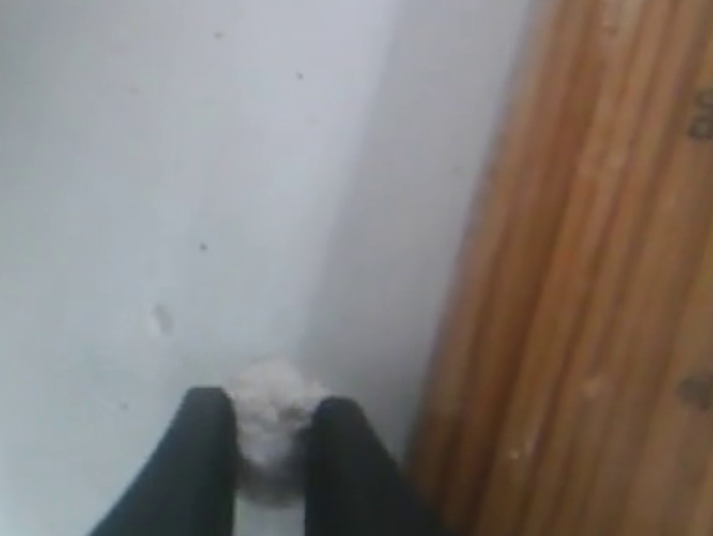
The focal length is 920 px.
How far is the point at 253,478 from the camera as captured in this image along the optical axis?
0.408ft

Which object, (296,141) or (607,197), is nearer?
(607,197)

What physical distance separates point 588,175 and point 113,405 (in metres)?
0.074

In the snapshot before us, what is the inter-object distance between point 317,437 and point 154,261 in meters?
0.038

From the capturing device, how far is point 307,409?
0.127 meters

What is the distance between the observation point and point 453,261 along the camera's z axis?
135 millimetres

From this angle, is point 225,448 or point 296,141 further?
point 296,141

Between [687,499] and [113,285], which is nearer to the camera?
[687,499]

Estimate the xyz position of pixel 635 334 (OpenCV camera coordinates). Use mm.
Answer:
(32, 7, 109)

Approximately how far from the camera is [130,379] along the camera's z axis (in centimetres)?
13.4

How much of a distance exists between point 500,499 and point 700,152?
4.6 cm

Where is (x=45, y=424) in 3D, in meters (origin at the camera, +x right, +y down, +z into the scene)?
(-0.046, 0.023, 0.134)

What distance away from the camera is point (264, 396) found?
0.419ft

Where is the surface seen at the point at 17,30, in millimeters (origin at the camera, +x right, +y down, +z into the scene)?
(-50, -35, 133)

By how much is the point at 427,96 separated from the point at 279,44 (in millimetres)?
23

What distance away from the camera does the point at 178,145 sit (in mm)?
134

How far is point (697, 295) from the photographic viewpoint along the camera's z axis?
109 mm

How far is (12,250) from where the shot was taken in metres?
0.133

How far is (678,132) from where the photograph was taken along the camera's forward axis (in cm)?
10.9

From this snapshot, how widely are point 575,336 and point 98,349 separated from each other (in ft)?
0.222

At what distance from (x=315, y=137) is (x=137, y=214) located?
0.029 m
